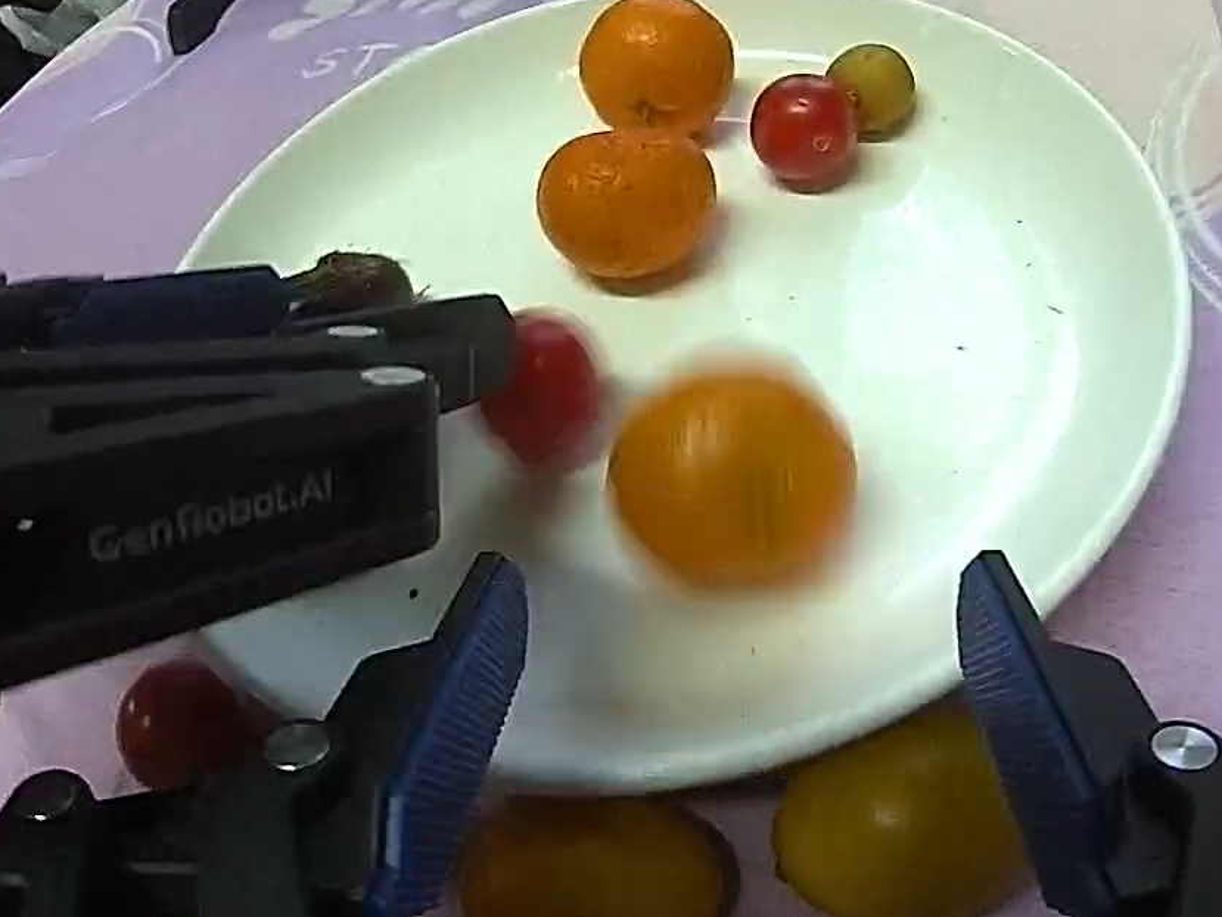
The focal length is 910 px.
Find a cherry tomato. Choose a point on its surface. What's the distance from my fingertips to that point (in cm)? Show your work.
Where the fingertips would meet: pixel (752, 589), depth ≈ 12.9 cm
Cherry tomato: pixel (801, 123), depth ≈ 23.6 cm
Ahead = object depth - fingertip depth = 23.6 - 12.9 = 10.7 cm
Right of the fingertips ≈ 1.4 cm
Down from the fingertips ≈ -9.4 cm
Total distance = √(ahead² + right² + down²) = √(10.7² + 1.4² + (-9.4)²) = 14.3 cm
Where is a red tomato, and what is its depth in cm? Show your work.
Position in the image: (547, 409)
Opposite edges: (519, 459), (575, 326)
Span in the image = √((575 - 519)² + (459 - 326)²) = 144 px
True span ≈ 2.9 cm
Distance = focal length × true span / span in the image = 910 × 2.9 / 144 = 18.3 cm
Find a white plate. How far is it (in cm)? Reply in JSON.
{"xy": [989, 297], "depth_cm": 21.4}
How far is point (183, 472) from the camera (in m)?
0.070
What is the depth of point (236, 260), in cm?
23.3
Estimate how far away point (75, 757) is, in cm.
15.8
